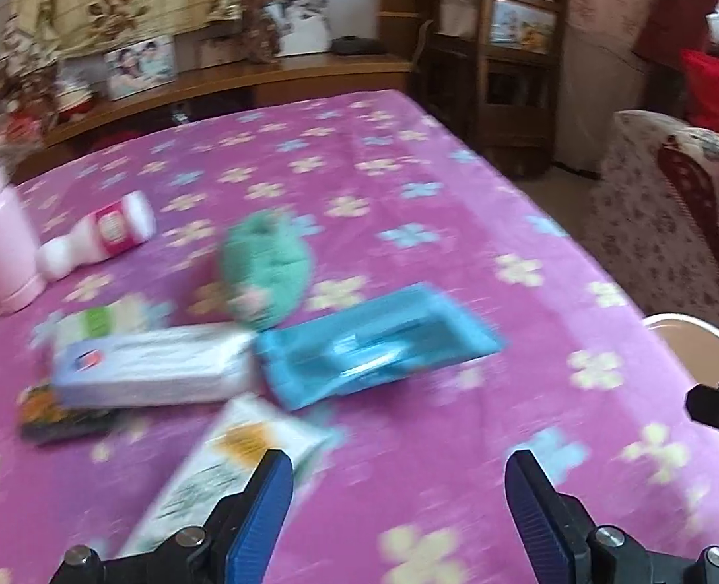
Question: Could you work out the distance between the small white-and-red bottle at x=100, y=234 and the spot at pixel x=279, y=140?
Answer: 0.293 metres

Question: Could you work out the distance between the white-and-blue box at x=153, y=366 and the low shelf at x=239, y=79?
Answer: 1.271 metres

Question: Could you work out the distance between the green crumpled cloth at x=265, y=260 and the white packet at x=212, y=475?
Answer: 0.138 metres

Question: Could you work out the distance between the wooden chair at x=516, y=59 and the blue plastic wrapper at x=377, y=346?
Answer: 1.445 metres

